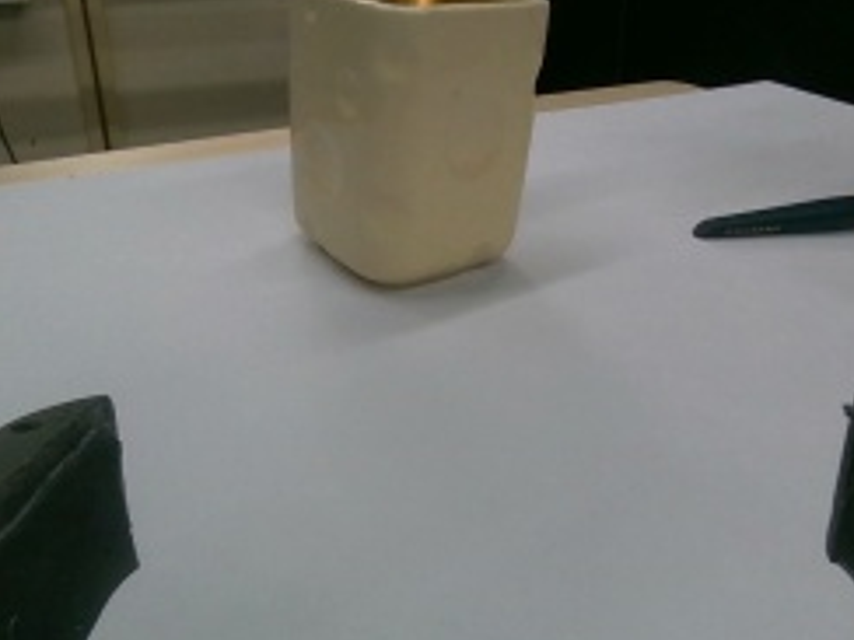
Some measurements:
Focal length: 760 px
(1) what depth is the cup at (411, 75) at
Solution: It's about 26.1 cm away.
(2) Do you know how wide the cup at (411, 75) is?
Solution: About 9.6 cm, judging by the image.
